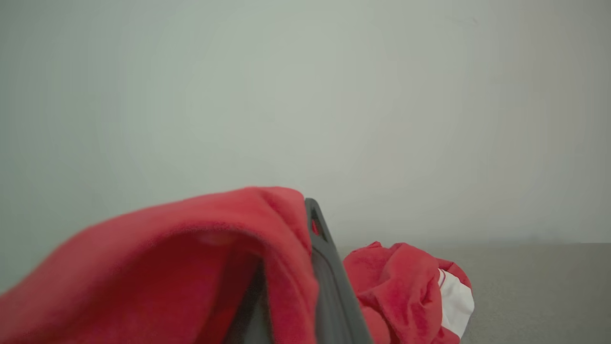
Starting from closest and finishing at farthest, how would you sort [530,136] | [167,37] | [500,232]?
[167,37] < [530,136] < [500,232]

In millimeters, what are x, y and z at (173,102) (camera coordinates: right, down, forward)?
(-278, -185, 483)

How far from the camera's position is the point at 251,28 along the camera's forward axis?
44.8 cm

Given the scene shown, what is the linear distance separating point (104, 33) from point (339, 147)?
52.5 centimetres

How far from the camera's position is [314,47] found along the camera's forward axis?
1.531ft

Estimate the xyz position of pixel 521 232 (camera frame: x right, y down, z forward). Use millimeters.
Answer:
(660, 130, 684)

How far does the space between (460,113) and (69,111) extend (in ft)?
2.838

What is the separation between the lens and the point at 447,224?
65.1 centimetres

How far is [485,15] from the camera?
45.6cm

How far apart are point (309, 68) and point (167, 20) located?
0.285 meters

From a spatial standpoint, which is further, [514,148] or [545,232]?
[545,232]

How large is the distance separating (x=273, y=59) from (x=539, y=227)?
905 mm

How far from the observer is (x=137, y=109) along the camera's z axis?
0.481 metres

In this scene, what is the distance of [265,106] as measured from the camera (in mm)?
502

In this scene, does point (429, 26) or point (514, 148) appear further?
point (514, 148)

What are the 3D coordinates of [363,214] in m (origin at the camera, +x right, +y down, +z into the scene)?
(0.154, 0.064, 0.619)

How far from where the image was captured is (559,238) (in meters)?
0.710

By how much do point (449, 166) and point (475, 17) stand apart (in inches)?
12.73

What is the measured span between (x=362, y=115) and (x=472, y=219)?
1.466 feet

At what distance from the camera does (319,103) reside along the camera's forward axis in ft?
1.667

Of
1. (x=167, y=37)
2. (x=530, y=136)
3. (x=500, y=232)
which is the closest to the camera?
(x=167, y=37)

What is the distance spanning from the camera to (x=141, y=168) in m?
0.526

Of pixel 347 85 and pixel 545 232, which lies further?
pixel 545 232
